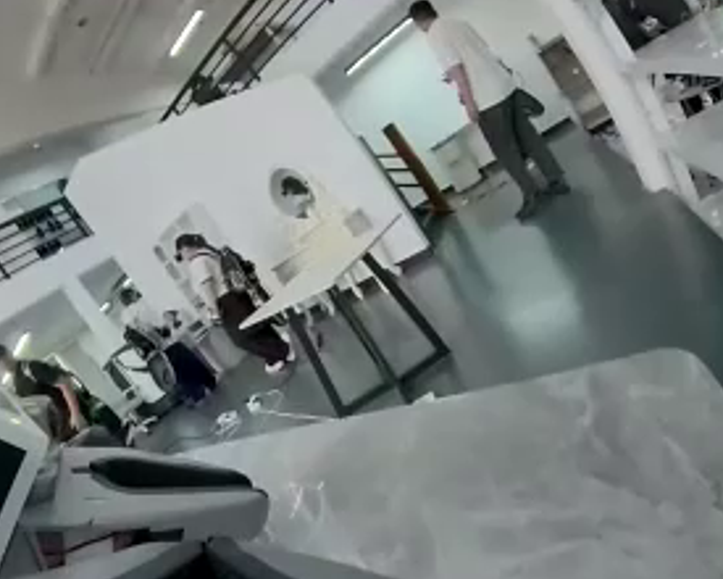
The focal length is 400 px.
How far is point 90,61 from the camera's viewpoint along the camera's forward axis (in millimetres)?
5945

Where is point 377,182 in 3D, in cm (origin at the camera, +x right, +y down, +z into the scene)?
(16.1, -94.5, 368.2)

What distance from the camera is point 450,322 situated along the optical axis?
2.424 m

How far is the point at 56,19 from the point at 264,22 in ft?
10.895

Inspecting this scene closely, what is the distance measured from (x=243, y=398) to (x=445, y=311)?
1.850 m

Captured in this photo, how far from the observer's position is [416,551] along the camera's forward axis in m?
0.281

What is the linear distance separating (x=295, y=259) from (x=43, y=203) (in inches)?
182.33

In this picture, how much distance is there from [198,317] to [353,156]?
2715 millimetres

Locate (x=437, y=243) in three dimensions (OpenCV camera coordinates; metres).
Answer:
(0.739, -0.443, 4.070)

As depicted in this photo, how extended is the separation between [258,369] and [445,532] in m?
3.740

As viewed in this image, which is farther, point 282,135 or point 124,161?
point 124,161

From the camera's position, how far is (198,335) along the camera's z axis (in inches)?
171.66

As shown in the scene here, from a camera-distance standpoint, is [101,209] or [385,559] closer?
[385,559]

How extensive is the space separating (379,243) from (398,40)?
319.7cm

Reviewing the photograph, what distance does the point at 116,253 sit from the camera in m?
4.866

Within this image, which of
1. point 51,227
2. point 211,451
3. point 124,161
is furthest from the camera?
point 51,227

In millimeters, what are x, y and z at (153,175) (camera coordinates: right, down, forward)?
(-2352, -1443, 4236)

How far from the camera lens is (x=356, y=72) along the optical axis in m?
5.557

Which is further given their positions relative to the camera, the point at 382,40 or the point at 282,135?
the point at 382,40

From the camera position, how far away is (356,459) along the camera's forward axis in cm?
43.6

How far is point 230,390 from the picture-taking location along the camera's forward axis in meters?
3.738

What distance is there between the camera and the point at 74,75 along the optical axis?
5877 mm

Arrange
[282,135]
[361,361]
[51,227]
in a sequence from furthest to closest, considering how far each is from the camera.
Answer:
[51,227], [282,135], [361,361]
